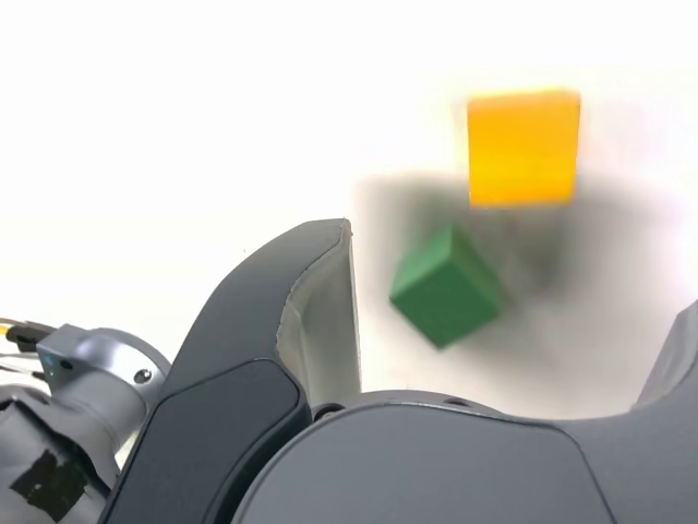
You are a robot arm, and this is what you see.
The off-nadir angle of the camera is 32°.
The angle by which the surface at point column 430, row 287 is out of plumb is 89°.
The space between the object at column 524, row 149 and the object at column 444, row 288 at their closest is 3cm.
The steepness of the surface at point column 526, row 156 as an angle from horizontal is 1°.
